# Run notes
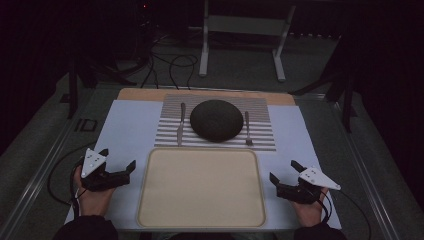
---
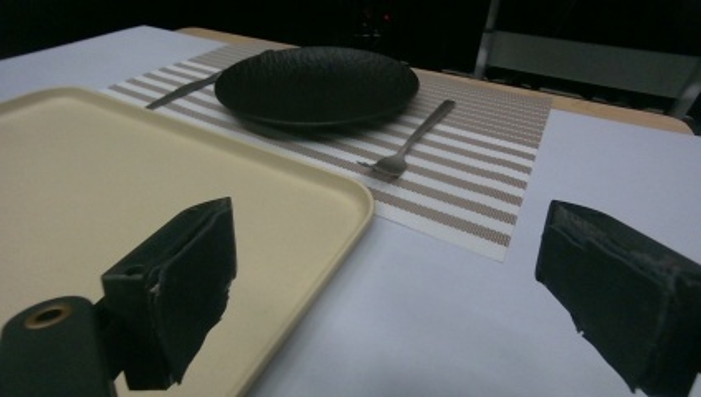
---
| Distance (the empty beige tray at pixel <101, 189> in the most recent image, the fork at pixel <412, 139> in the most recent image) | 24.6 centimetres |
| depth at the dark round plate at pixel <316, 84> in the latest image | 39.5 centimetres |
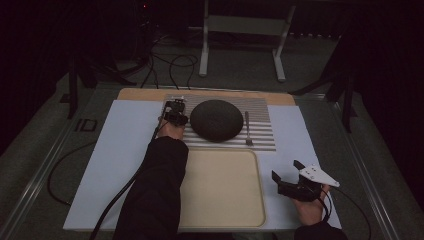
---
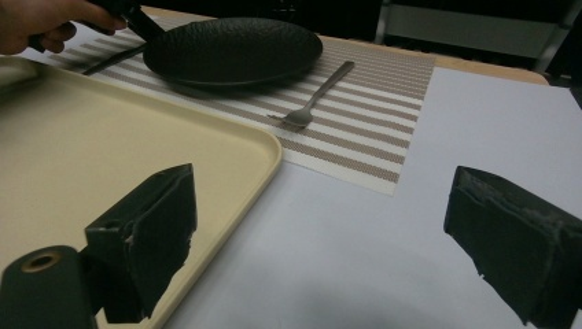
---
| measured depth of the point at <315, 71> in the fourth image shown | 35.6 centimetres |
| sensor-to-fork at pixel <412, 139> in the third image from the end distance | 31.7 centimetres |
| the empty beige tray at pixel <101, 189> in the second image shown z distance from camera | 25.7 centimetres |
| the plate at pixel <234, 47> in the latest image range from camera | 38.5 centimetres |
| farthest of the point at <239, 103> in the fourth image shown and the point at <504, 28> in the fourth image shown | The point at <504, 28> in the fourth image shown |
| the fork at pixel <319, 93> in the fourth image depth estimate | 30.7 centimetres |
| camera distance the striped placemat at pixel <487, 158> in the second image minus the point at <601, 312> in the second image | 23.0 centimetres |
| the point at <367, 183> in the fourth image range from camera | 21.7 centimetres |
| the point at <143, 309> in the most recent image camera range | 6.6 centimetres |
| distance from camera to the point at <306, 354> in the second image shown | 16.7 centimetres |
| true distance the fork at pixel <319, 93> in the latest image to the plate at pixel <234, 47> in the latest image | 15.1 centimetres |
